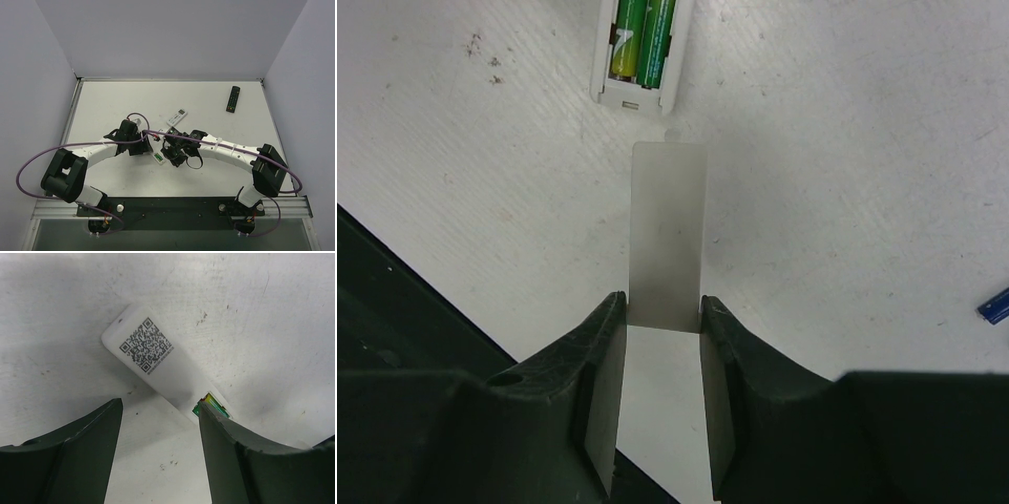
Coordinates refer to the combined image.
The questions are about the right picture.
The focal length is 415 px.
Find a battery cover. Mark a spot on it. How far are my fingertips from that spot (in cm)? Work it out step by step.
Where the fingertips would meet: at (662, 302), depth ≈ 14.9 cm
Battery cover: at (670, 231), depth ≈ 13.0 cm
Ahead = object depth − fingertip depth = 13.0 − 14.9 = -1.9 cm
Right of the fingertips ≈ 0.3 cm
Down from the fingertips ≈ -2.5 cm
Distance = √(ahead² + right² + down²) = √((-1.9)² + 0.3² + (-2.5)²) = 3.2 cm
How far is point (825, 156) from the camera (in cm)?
19.7
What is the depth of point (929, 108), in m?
0.185
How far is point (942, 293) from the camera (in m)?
0.226
